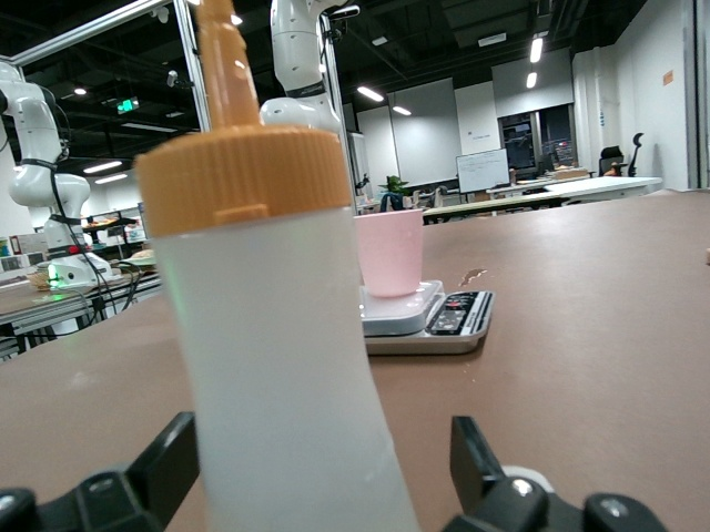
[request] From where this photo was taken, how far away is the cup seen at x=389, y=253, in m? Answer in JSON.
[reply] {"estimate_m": 0.418}
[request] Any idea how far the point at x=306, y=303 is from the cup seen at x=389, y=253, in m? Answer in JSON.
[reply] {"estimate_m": 0.326}
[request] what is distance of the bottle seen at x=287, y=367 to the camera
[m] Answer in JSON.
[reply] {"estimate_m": 0.095}
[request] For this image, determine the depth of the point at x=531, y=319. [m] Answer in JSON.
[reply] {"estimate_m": 0.414}
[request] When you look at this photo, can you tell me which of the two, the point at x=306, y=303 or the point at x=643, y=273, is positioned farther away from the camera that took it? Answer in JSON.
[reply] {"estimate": "point at x=643, y=273"}
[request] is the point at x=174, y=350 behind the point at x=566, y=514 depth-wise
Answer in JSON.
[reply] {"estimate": true}
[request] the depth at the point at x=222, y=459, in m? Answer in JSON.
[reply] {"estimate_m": 0.101}
